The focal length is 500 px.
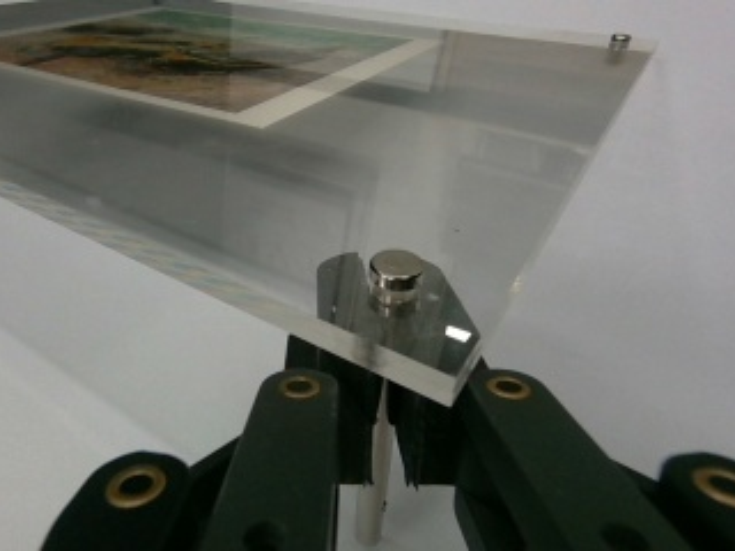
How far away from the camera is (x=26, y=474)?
0.12m

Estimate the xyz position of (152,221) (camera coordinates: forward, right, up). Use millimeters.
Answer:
(83, -37, 9)

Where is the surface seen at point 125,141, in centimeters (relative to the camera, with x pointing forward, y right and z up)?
(11.1, -5.6, 3.1)

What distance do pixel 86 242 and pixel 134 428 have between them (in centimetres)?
8.8

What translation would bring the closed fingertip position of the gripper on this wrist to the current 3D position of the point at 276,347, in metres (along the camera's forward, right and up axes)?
(0.033, -0.027, -0.015)

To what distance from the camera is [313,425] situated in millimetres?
63

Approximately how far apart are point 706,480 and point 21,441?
152 mm

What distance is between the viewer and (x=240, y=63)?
182 millimetres

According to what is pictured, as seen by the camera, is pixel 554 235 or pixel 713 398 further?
pixel 554 235

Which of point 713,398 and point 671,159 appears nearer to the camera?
point 713,398

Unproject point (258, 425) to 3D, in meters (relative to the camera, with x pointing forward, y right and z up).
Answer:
(0.063, -0.014, -0.019)

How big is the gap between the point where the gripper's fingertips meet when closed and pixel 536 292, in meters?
0.06

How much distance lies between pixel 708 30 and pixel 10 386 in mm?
325

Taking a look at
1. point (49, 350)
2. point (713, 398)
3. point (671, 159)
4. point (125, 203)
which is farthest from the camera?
point (671, 159)

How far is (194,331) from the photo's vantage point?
0.498 ft

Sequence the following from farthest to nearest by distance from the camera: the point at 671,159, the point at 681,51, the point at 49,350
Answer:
the point at 681,51, the point at 671,159, the point at 49,350

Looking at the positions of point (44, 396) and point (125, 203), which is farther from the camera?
point (44, 396)

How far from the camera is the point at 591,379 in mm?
133

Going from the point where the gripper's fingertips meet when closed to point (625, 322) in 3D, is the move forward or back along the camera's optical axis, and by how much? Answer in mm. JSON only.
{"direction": "forward", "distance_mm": 31}

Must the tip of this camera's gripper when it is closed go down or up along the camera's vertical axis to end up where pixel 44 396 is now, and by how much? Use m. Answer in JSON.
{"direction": "down", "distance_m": 0.029}

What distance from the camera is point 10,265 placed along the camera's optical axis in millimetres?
178

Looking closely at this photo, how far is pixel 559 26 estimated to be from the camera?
26.8cm

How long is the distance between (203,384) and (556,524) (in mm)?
111

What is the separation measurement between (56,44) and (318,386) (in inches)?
8.03

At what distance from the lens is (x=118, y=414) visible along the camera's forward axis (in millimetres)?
134

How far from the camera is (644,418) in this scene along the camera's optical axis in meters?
0.12

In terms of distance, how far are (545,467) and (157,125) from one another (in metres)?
0.12
